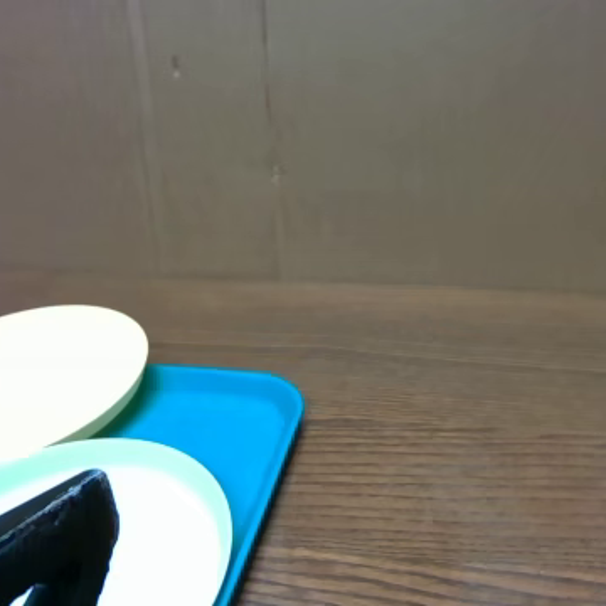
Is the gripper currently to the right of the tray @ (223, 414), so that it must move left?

yes

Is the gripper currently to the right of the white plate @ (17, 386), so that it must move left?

yes

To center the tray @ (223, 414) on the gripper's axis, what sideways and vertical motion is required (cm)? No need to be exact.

Aligning the claw with the tray @ (223, 414) in the gripper's frame takes 11 cm to the left and 17 cm down.

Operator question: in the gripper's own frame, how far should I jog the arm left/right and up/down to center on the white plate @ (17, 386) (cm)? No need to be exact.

It's 28 cm to the left and 16 cm down.

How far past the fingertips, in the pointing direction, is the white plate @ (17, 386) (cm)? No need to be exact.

I'd say 28 cm.

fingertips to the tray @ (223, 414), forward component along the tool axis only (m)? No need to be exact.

Around 0.26 m to go.

